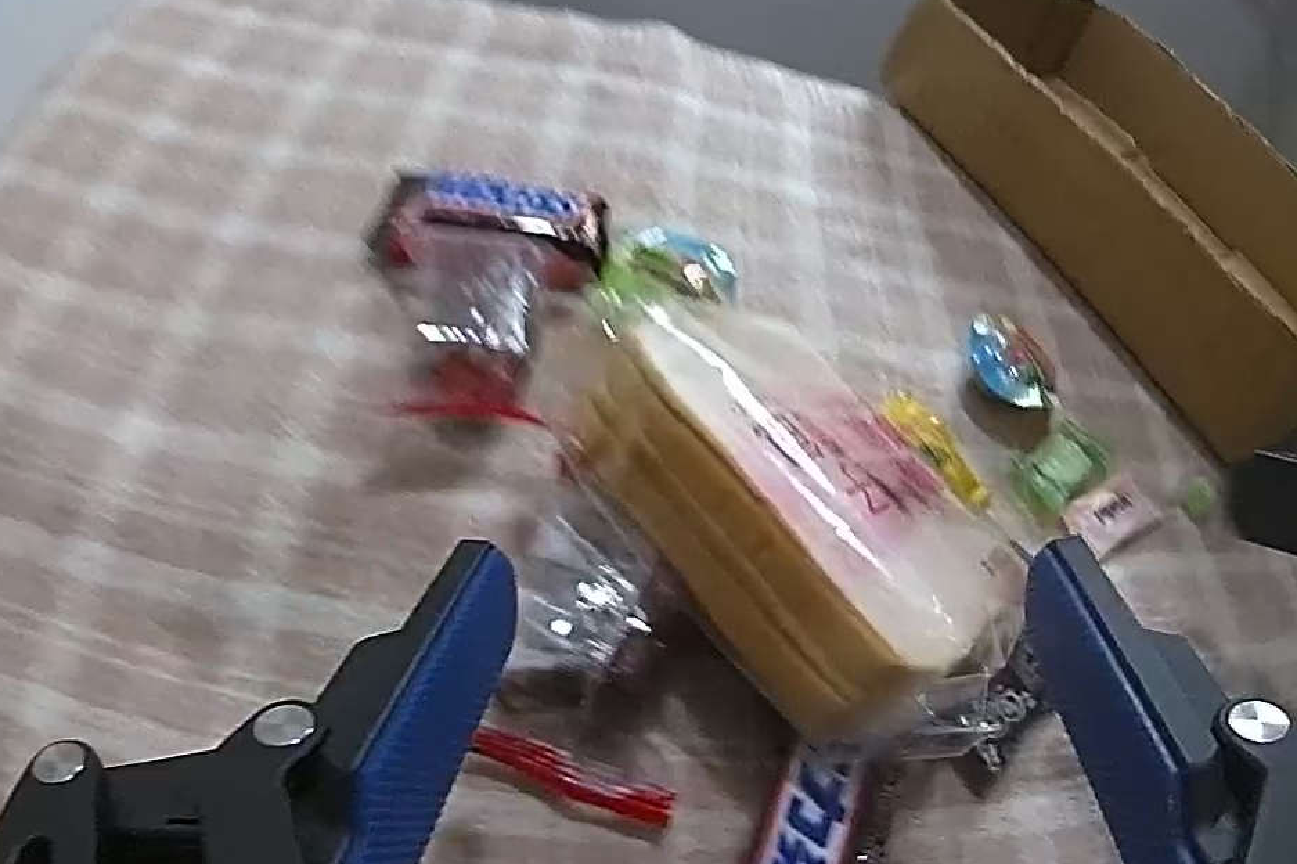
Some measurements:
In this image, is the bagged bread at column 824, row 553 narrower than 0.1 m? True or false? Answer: True
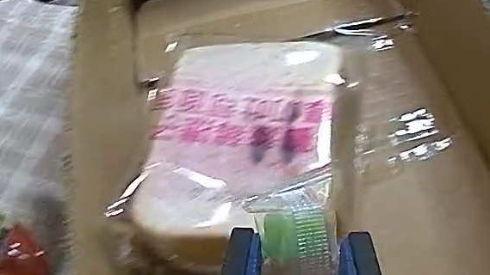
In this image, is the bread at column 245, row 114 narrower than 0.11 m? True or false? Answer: True
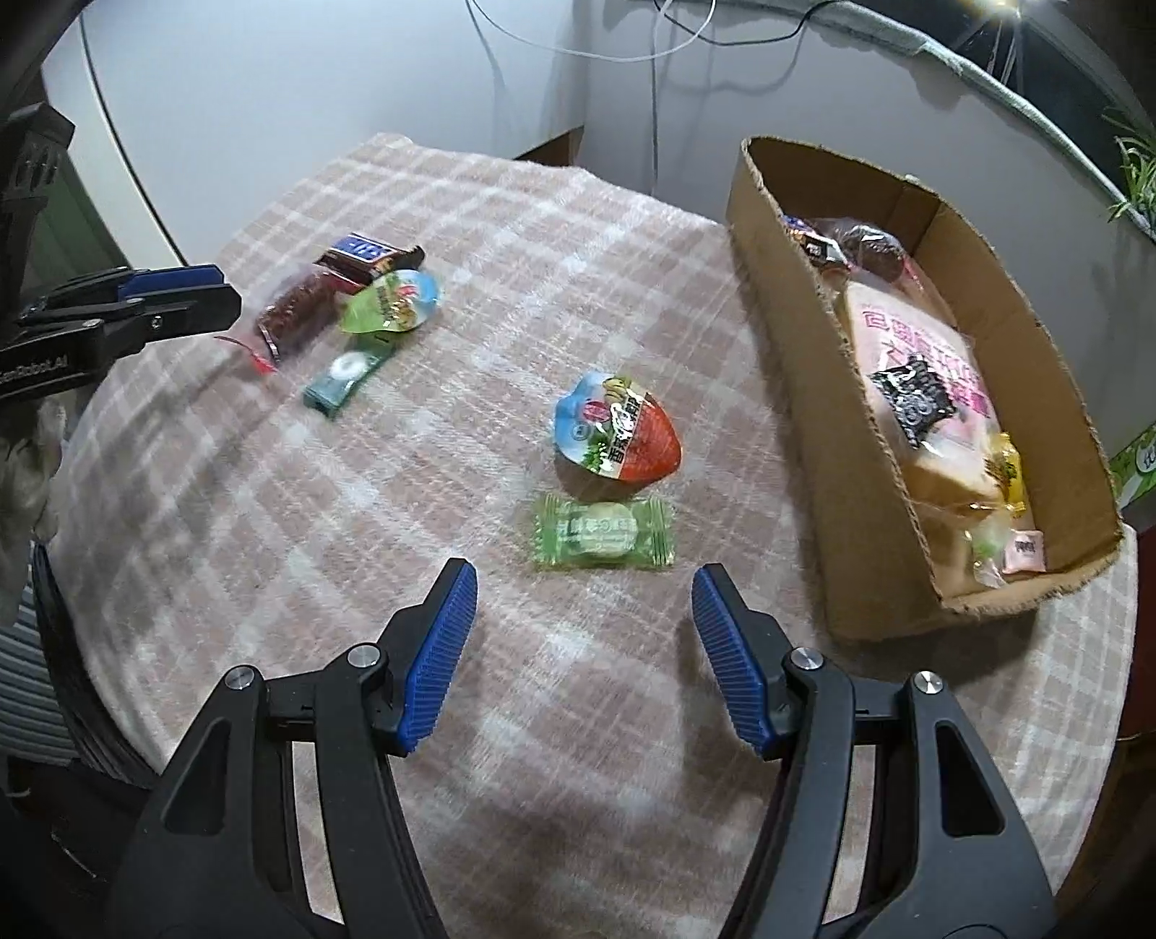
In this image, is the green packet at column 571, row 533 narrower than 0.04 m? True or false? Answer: True
